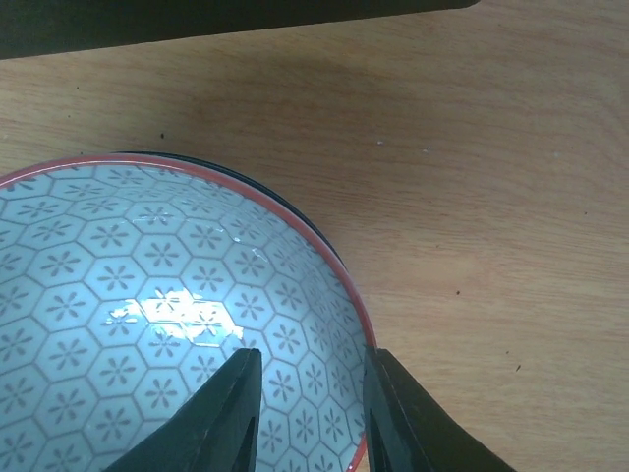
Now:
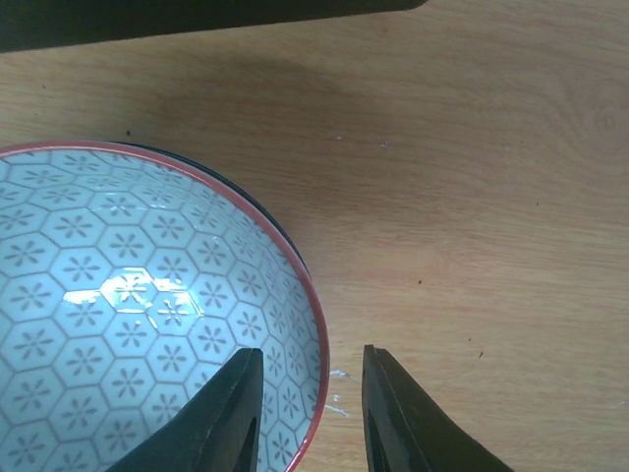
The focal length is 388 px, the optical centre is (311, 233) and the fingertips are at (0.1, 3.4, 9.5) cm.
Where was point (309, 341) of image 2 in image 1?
[358, 365]
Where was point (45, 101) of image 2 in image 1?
[79, 103]
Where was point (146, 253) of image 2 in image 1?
[182, 262]
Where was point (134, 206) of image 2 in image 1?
[171, 215]
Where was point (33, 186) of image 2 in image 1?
[74, 198]
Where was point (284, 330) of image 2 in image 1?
[327, 348]
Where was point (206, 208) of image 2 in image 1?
[249, 221]
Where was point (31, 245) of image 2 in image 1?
[68, 255]
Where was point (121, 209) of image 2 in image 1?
[158, 219]
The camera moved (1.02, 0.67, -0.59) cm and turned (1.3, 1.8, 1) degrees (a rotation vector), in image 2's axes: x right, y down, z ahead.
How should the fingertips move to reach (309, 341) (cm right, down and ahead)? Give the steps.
Match in image 1: (358, 365)
Lens distortion: small
With the camera's turn undone = (358, 365) rotated by (-1.3, -1.8, -1) degrees = (348, 374)
Disparity in x = 348 - 309 = 39 px
Pixels from centre = 348 - 311 = 37 px
Depth = (focal length × move right - pixels from centre × move ahead) / disparity = (388 × 1.02 - 37 × (-0.59)) / 39 = (395.76 - (-21.83)) / 39 = 417.59 / 39 = 10.7 cm
Right of the camera = (x - centre x) × depth / focal length = (309 - 311) × 10.7 / 388 = -0.1 cm
Down from the camera = (y - centre y) × depth / focal length = (341 - 233) × 10.7 / 388 = 3.0 cm
From the fingertips = (right, down, depth) - fingertips = (-0.1, 3.0, 10.7) - (0.1, 3.4, 9.5) = (-0.2, -0.4, 1.2) cm
Between the fingers? maybe
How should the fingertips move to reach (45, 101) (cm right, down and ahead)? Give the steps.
Match in image 1: (79, 103)
Lens distortion: small
With the camera's turn undone = (79, 103) rotated by (-1.3, -1.8, -1) degrees = (62, 114)
Disparity in x = 62 - 45 = 17 px
Pixels from centre = 62 - 311 = -249 px
Depth = (focal length × move right - pixels from centre × move ahead) / disparity = (388 × 1.02 - (-249) × (-0.59)) / 17 = (395.76 - 146.91) / 17 = 248.85 / 17 = 14.6 cm
Right of the camera ≈ -10.2 cm
Down from the camera ≈ -5.0 cm
From the fingertips = (right, down, depth) - fingertips = (-10.2, -5.0, 14.6) - (0.1, 3.4, 9.5) = (-10.3, -8.4, 5.1) cm
Between the fingers? no
